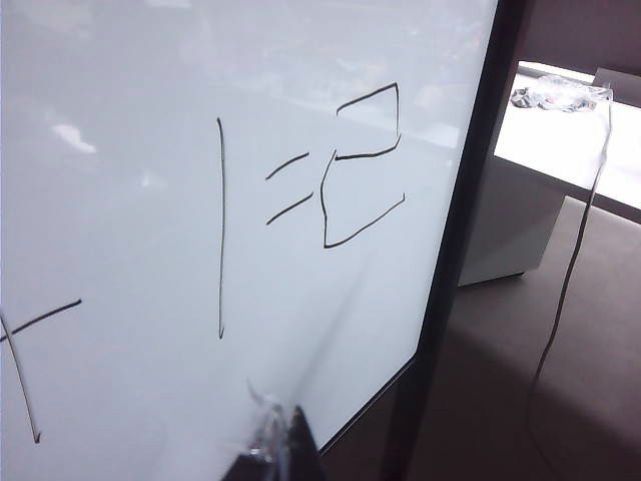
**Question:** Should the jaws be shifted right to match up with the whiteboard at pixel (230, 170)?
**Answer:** Nope.

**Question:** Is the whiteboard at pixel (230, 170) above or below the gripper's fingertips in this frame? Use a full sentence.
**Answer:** The whiteboard at pixel (230, 170) appears above the gripper's fingertips in the frame.

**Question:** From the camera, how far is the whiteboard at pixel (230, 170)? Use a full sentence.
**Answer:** The whiteboard at pixel (230, 170) sits 21.8 centimetres from the camera.

